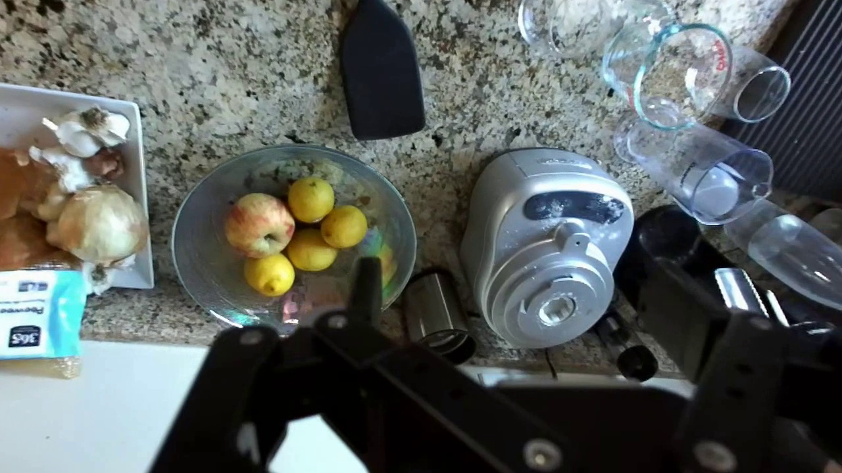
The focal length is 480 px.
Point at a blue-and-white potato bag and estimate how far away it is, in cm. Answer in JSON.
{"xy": [42, 294], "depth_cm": 55.4}
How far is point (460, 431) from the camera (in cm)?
7.5
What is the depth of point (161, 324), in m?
0.645
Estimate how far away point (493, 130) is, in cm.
66.0
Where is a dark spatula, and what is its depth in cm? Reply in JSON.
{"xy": [384, 94], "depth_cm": 58.8}
